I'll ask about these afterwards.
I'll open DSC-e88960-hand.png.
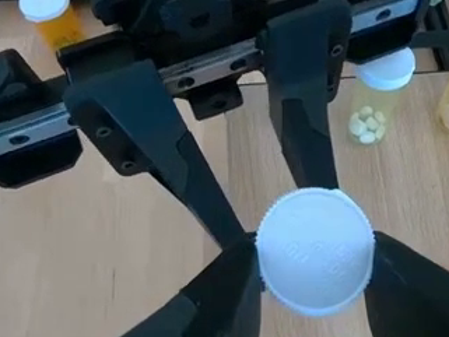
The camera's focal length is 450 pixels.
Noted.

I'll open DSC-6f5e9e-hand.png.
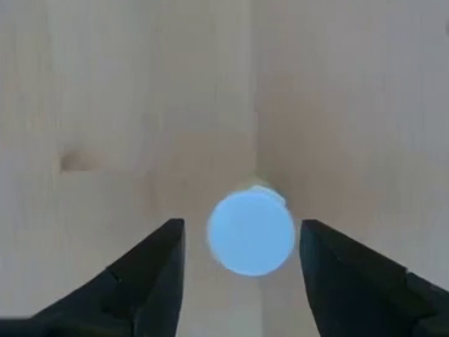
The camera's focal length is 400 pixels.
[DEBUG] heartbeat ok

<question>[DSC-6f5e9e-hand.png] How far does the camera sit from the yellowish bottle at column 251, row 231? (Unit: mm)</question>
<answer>117</answer>
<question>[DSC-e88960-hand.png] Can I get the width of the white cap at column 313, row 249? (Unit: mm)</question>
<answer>26</answer>
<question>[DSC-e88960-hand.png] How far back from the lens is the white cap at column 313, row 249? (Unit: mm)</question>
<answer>88</answer>
